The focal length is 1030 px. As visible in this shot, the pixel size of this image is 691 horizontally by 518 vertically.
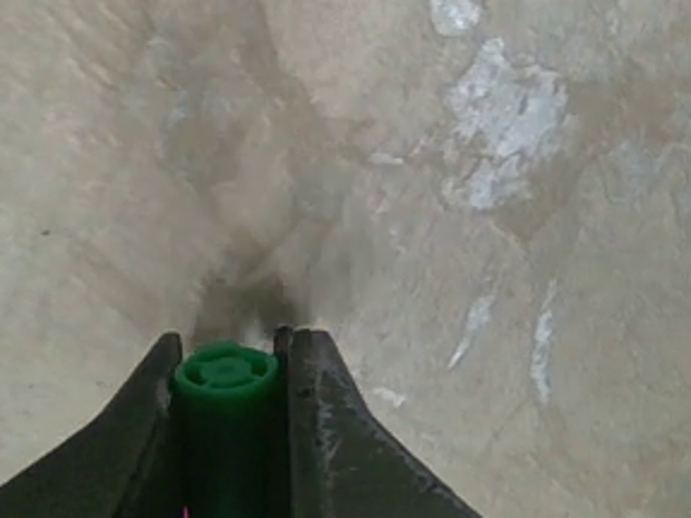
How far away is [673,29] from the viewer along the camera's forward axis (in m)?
0.147

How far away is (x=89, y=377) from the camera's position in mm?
158

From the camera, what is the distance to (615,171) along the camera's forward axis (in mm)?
155

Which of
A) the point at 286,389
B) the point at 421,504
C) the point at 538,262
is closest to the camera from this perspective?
the point at 421,504

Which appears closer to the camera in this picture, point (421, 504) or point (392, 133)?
point (421, 504)

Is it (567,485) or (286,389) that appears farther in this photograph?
(567,485)

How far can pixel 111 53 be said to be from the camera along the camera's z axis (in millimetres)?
138

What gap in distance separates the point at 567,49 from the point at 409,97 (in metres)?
0.023

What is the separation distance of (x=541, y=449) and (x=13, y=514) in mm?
108

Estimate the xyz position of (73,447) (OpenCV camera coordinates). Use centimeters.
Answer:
(-2.7, 1.8, 10.3)

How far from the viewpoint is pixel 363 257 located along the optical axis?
6.12 inches

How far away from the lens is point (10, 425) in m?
0.160

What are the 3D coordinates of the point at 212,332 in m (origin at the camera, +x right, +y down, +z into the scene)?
(-0.020, 0.011, 0.157)

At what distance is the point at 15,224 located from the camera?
14.6 cm

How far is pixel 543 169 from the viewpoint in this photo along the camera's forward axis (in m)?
0.153

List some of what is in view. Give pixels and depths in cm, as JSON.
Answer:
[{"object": "green marker", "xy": [229, 516], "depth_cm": 13.6}]

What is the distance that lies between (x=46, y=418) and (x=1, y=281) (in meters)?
0.024
